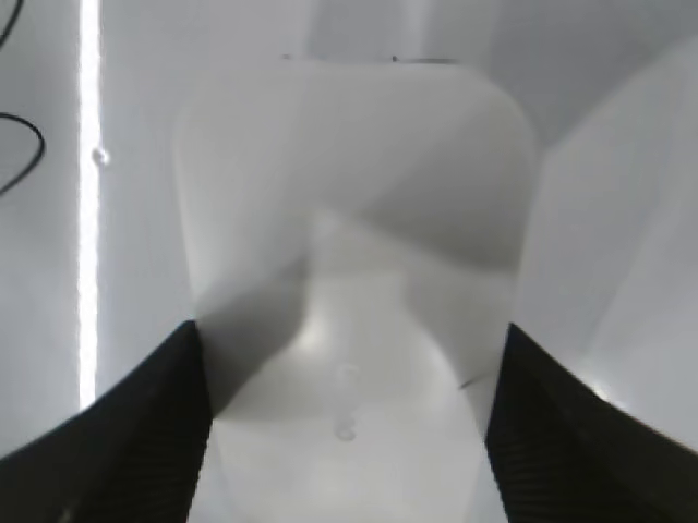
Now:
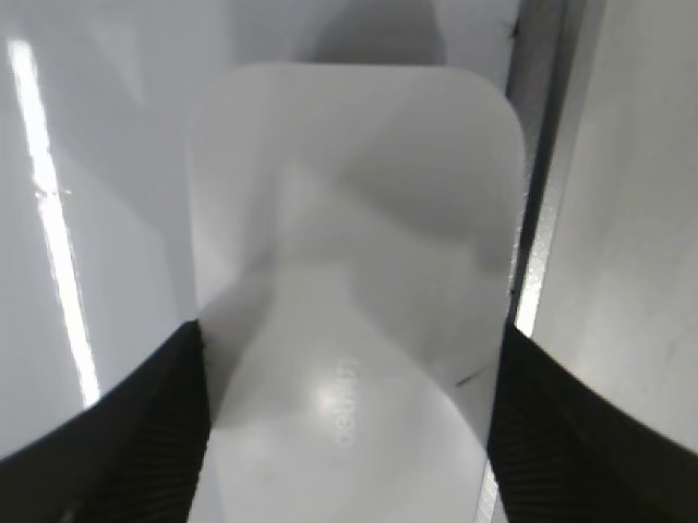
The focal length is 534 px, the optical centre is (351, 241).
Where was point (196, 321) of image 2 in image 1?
on the gripper
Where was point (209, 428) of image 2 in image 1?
on the gripper
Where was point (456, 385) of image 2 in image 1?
moved
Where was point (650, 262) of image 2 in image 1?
out of view
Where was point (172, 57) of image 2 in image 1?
out of view
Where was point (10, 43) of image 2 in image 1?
out of view
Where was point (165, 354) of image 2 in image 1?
on the gripper
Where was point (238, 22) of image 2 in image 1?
out of view
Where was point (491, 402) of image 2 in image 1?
on the gripper
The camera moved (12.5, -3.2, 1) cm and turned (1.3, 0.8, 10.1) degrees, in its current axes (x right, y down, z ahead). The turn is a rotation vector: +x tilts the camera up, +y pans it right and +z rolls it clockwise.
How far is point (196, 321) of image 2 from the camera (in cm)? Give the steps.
Same point in image 1: it moves with the camera, so can't triangulate
Depth by eye ≈ 11.5 cm
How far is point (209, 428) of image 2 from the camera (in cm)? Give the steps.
Same point in image 1: it moves with the camera, so can't triangulate
Depth by eye ≈ 11.0 cm
